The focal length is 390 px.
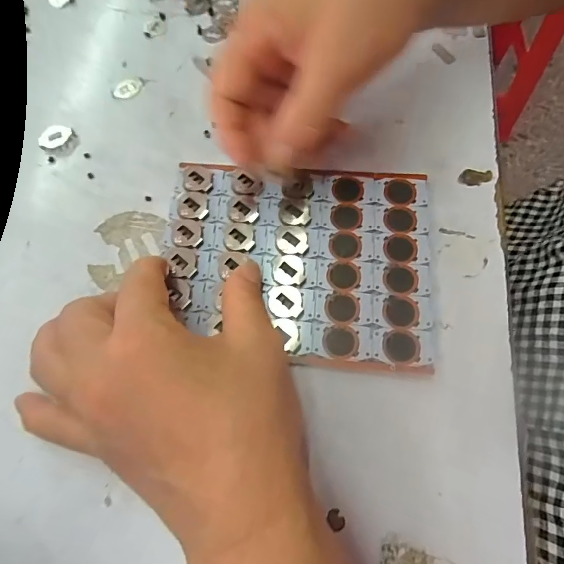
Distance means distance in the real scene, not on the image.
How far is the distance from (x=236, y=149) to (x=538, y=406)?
0.681 ft

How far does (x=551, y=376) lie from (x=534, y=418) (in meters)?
0.024

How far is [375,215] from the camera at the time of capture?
0.226 metres

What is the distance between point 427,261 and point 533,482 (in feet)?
0.400

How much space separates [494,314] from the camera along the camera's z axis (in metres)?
0.204

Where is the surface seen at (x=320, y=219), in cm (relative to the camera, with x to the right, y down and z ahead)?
(2.3, -3.6, 22.7)

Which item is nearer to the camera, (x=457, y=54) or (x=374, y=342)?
(x=374, y=342)

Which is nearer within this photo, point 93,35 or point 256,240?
point 256,240

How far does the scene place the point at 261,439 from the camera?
0.433 feet

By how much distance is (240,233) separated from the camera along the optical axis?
0.730 feet

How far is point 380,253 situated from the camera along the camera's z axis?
0.217 m

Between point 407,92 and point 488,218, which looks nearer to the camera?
point 488,218

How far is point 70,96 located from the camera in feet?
0.881

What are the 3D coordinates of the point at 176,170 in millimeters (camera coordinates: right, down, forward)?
(-65, -69, 242)

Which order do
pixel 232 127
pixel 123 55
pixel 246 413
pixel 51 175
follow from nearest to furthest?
1. pixel 246 413
2. pixel 232 127
3. pixel 51 175
4. pixel 123 55

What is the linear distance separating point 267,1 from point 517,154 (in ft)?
4.000

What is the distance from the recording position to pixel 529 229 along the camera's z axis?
0.288 m

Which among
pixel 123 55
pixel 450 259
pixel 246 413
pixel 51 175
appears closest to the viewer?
pixel 246 413

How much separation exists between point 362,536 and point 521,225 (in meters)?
0.244

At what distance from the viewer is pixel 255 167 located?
0.658 feet

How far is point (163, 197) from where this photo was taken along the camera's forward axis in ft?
0.780

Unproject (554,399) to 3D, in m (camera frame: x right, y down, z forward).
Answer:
(0.140, 0.060, 0.202)

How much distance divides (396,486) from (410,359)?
5.8cm
